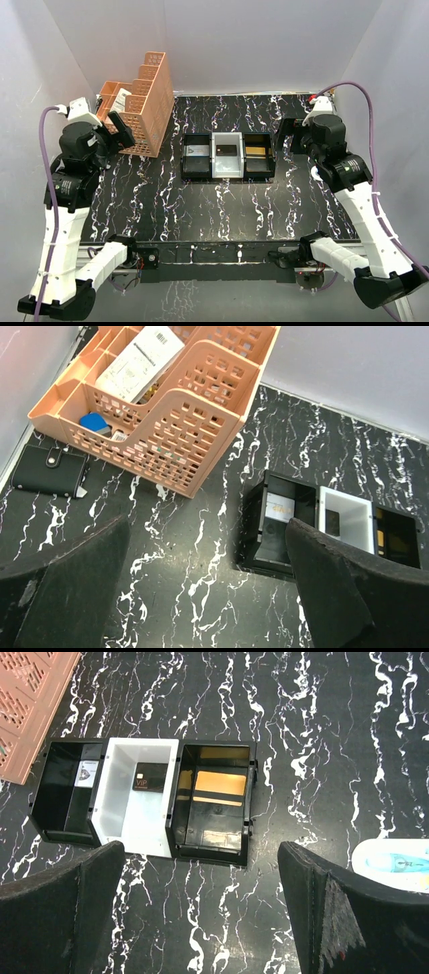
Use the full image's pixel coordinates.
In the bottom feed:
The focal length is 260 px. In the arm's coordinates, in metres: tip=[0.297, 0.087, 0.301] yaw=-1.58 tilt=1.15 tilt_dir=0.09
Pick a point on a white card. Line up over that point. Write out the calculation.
White card: pixel (83, 774)
Where the gripper would land: (244, 871)
Offset right in the picture ≈ -0.303 m
Offset up in the picture ≈ 0.188 m
Picture right, in the arm's axes = (cos(yaw), sin(yaw)) = (cos(-1.58), sin(-1.58)) = (-0.009, -1.000)
Picture up, in the arm's axes = (-sin(yaw), cos(yaw)) = (1.000, -0.009)
Move = offset right × picture right + offset up × picture up = -0.303 × (-0.009, -1.000) + 0.188 × (1.000, -0.009) = (0.191, 0.301) m
Target = tip + move = (0.297, 0.087) + (0.191, 0.301) = (0.488, 0.388) m
Distance to move = √(0.191² + 0.301²) = 0.356 m
Lined up already (within 0.02 m)? 0.356 ≥ 0.02, so no
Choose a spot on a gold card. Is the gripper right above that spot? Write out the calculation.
Gold card: pixel (218, 786)
Where the gripper would land: (244, 871)
Offset right in the picture ≈ -0.040 m
Offset up in the picture ≈ 0.144 m
Picture right, in the arm's axes = (cos(yaw), sin(yaw)) = (cos(-1.58), sin(-1.58)) = (-0.009, -1.000)
Picture up, in the arm's axes = (-sin(yaw), cos(yaw)) = (1.000, -0.009)
Move = offset right × picture right + offset up × picture up = -0.040 × (-0.009, -1.000) + 0.144 × (1.000, -0.009) = (0.144, 0.039) m
Target = tip + move = (0.297, 0.087) + (0.144, 0.039) = (0.441, 0.126) m
Distance to move = √(0.144² + 0.039²) = 0.149 m
Lined up (within 0.02 m)? 0.149 ≥ 0.02, so no
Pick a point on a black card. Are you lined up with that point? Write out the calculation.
Black card: pixel (148, 777)
Where the gripper would land: (244, 871)
Offset right in the picture ≈ -0.168 m
Offset up in the picture ≈ 0.171 m
Picture right, in the arm's axes = (cos(yaw), sin(yaw)) = (cos(-1.58), sin(-1.58)) = (-0.009, -1.000)
Picture up, in the arm's axes = (-sin(yaw), cos(yaw)) = (1.000, -0.009)
Move = offset right × picture right + offset up × picture up = -0.168 × (-0.009, -1.000) + 0.171 × (1.000, -0.009) = (0.173, 0.166) m
Target = tip + move = (0.297, 0.087) + (0.173, 0.166) = (0.470, 0.253) m
Distance to move = √(0.173² + 0.166²) = 0.240 m
Lined up (within 0.02 m)? 0.240 ≥ 0.02, so no
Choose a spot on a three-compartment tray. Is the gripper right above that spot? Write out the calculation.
Three-compartment tray: pixel (171, 809)
Where the gripper would land: (244, 871)
Offset right in the picture ≈ -0.097 m
Offset up in the picture ≈ 0.085 m
Picture right, in the arm's axes = (cos(yaw), sin(yaw)) = (cos(-1.58), sin(-1.58)) = (-0.009, -1.000)
Picture up, in the arm's axes = (-sin(yaw), cos(yaw)) = (1.000, -0.009)
Move = offset right × picture right + offset up × picture up = -0.097 × (-0.009, -1.000) + 0.085 × (1.000, -0.009) = (0.086, 0.096) m
Target = tip + move = (0.297, 0.087) + (0.086, 0.096) = (0.383, 0.183) m
Distance to move = √(0.086² + 0.096²) = 0.129 m
Lined up (within 0.02 m)? 0.129 ≥ 0.02, so no
